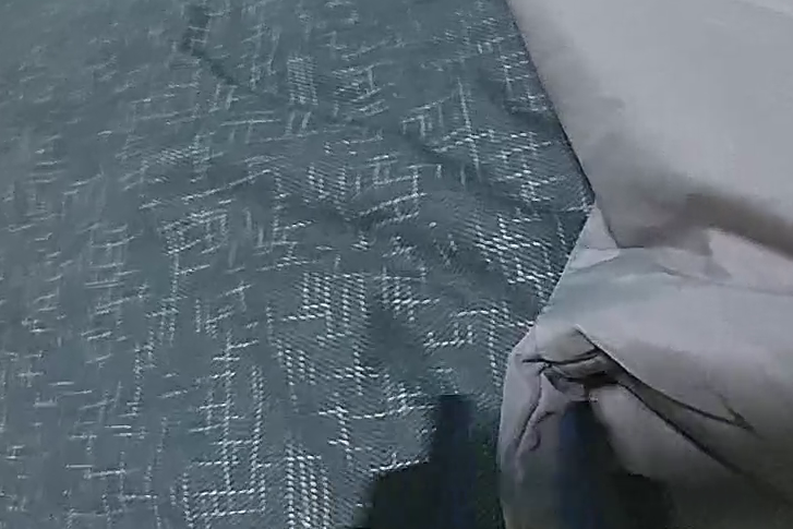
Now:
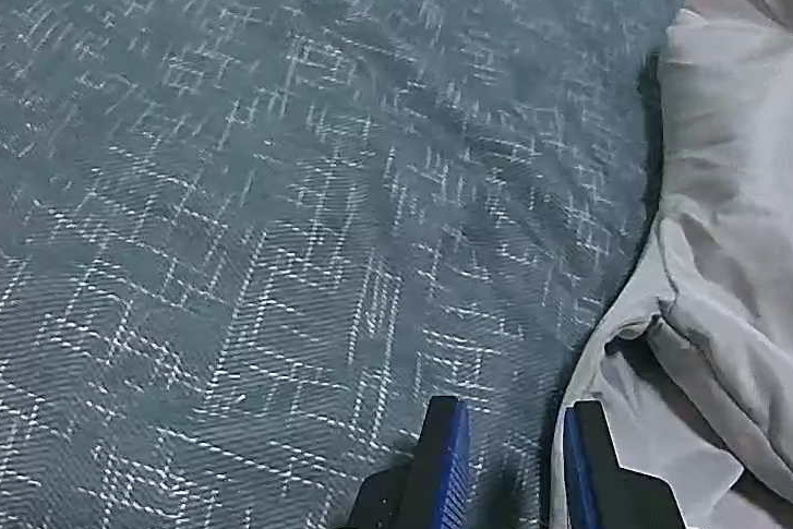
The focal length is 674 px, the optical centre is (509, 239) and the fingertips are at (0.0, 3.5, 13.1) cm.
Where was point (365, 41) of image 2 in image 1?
[225, 181]
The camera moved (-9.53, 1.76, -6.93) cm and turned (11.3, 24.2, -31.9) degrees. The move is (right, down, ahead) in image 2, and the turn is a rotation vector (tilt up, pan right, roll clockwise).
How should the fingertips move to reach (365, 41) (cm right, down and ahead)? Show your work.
Same point in image 1: (225, 181)
Lens distortion: large, but it has little effect on this depth
With the camera's turn undone = (225, 181) rotated by (-11.3, -24.2, 31.9) degrees = (-114, 36)
Parallax in x = -114 - 365 = -479 px
Pixels from centre = -114 - 509 = -623 px
Depth = (focal length × move right - pixels from centre × move ahead) / parallax = (674 × (-9.53) - (-623) × (-6.93)) / (-479) = (-6423.22 - 4317.39) / (-479) = -10740.61 / (-479) = 22.4 cm
Right of the camera ≈ -5.0 cm
Down from the camera ≈ -6.9 cm
Offset = (right, down, depth) - fingertips = (-5.0, -6.9, 22.4) - (0.0, 3.5, 13.1) = (-5.0, -10.4, 9.3) cm
If I closed now, would that point be between the fingertips? no
